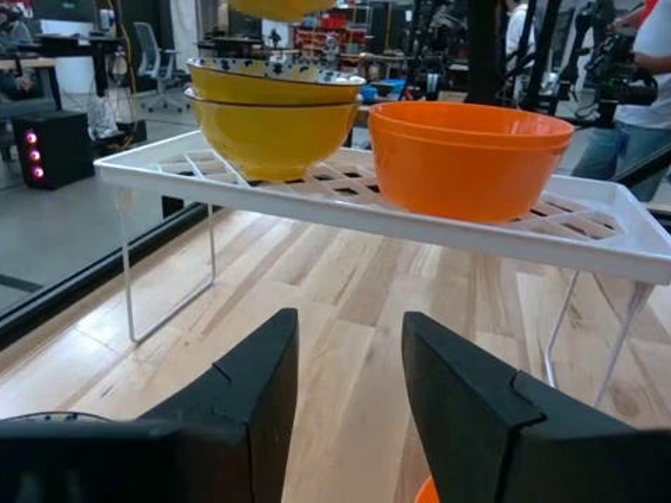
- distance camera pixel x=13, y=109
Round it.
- ~3.1 m
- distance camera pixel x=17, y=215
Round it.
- ~2.7 m
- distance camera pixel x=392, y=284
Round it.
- ~0.5 m
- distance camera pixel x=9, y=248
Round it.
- ~2.3 m
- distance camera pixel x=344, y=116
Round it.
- ~0.3 m
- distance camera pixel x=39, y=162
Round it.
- ~3.0 m
